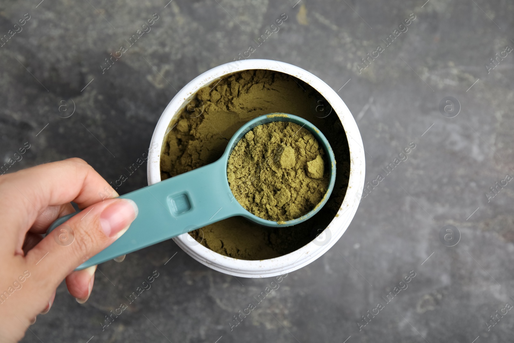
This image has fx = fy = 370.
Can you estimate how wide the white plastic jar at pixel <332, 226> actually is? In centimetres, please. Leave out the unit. 10.9
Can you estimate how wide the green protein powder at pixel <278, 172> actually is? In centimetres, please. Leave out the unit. 4.9
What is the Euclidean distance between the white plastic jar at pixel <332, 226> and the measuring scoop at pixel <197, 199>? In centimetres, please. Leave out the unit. 6.8
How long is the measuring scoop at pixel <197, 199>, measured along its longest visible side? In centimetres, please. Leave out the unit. 13.1
